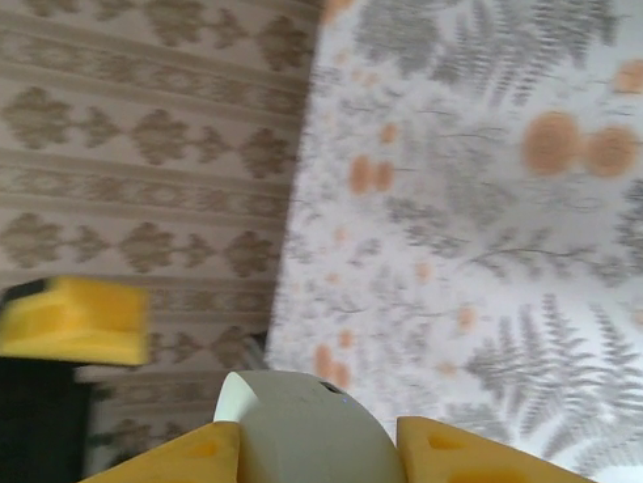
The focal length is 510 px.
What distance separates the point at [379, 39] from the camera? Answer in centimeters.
49.3 cm
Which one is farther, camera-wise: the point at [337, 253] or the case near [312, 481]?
the point at [337, 253]
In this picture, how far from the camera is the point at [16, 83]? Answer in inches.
21.5 in
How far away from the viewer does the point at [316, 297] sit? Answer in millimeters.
571 mm
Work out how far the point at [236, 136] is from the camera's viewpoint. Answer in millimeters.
669 mm
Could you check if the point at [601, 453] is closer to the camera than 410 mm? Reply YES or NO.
YES
